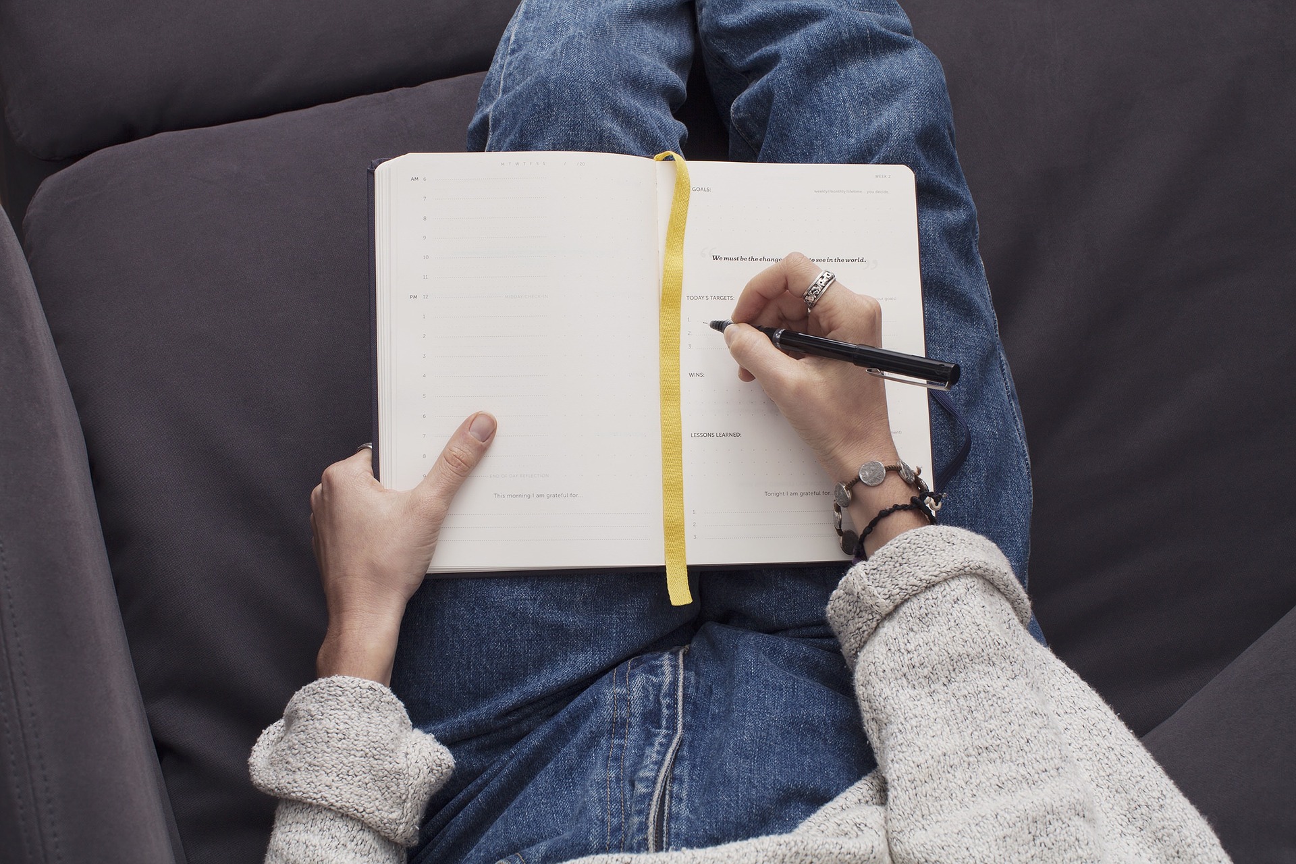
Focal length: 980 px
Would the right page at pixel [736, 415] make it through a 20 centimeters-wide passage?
Yes
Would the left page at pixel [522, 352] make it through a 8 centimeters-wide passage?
No
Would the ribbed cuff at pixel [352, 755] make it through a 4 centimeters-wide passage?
No
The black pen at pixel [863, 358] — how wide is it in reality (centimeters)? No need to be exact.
1 centimeter
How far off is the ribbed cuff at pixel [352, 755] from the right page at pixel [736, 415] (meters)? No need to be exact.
0.26 meters
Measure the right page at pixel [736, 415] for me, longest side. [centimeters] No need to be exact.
22 centimeters
